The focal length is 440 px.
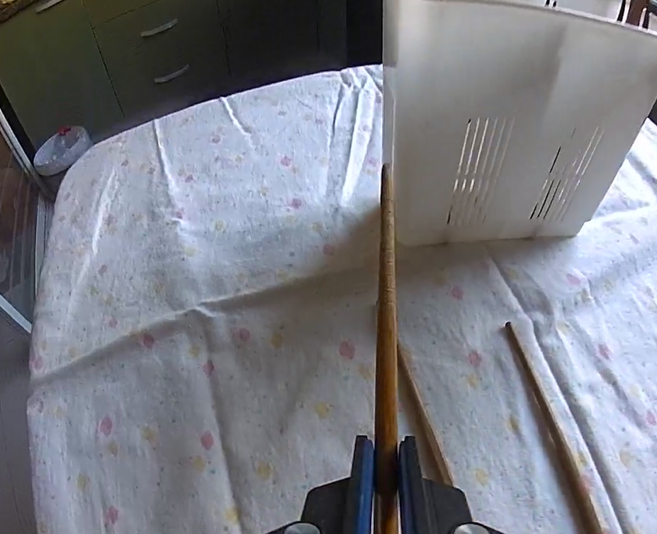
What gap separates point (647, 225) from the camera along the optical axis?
0.263 metres

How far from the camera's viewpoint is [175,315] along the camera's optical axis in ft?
0.814

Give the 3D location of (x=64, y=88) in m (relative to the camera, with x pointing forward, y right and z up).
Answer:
(1.373, -1.035, 0.736)

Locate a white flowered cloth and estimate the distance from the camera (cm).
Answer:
[218, 304], 25.0 cm

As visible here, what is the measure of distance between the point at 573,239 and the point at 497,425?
0.482 ft

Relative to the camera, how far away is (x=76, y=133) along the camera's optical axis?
1.443m

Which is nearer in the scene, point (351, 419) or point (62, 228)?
point (351, 419)

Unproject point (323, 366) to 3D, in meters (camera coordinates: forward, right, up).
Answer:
(0.222, -0.003, -0.051)

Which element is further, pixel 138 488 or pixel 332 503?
pixel 138 488

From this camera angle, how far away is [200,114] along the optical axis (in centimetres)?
38.5

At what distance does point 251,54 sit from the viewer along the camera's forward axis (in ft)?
5.627

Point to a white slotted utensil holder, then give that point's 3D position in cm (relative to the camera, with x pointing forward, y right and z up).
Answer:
(501, 115), at (18.5, 7.7, 7.4)

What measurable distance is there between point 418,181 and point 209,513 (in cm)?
19.7

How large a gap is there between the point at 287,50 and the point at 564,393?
6.286ft

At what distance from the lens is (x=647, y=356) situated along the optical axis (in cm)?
20.8

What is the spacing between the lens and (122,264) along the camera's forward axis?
283 mm

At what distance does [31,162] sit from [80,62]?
0.442 metres

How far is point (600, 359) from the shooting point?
0.687ft

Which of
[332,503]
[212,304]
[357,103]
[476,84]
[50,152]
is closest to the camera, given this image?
[332,503]
